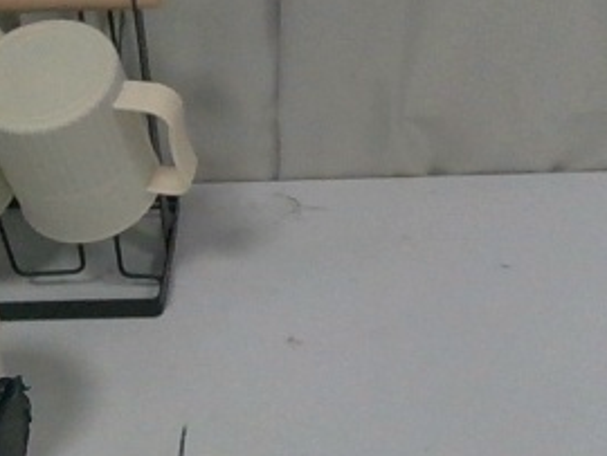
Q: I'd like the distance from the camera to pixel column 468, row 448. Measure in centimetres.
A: 43.7 centimetres
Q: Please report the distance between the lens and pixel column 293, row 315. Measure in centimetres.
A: 52.2 centimetres
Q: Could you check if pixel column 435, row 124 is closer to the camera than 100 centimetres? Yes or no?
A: Yes
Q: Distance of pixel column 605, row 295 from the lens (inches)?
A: 21.1 inches
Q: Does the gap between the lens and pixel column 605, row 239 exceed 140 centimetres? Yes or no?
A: No
